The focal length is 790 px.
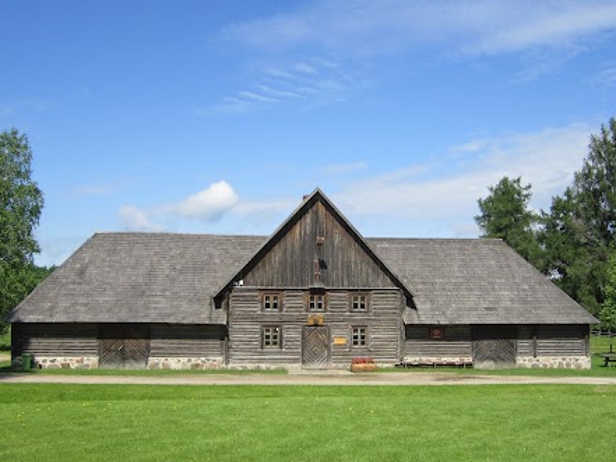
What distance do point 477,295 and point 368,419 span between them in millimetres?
25049

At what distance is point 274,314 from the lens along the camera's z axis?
40906 millimetres

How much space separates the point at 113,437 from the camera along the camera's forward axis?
16.9 metres

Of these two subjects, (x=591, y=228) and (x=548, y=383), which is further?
(x=591, y=228)

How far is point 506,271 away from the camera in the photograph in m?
45.5

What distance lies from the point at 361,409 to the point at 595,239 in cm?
5715

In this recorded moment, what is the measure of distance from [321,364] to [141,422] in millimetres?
22483

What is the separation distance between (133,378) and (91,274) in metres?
10.3

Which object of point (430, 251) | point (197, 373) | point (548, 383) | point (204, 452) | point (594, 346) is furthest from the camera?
point (594, 346)

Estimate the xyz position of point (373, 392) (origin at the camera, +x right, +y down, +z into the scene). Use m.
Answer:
(2.39, 5.90, 28.59)

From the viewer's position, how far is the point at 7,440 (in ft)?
54.1

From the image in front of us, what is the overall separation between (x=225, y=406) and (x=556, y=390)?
45.0 ft

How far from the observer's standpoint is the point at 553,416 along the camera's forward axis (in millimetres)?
20317

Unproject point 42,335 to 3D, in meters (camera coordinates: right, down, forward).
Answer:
(-13.47, 5.34, 40.47)

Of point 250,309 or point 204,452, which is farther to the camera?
point 250,309

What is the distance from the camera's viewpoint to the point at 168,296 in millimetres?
41559

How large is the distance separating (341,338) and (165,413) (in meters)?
21.3

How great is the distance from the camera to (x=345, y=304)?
41.2 m

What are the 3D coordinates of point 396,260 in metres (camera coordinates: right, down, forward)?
(5.07, 1.70, 45.50)

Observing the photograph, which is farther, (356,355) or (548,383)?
(356,355)

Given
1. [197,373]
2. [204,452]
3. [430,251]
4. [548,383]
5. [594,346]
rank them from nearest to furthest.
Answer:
[204,452] < [548,383] < [197,373] < [430,251] < [594,346]

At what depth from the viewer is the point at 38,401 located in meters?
25.4

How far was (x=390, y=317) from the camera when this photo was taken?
135 ft
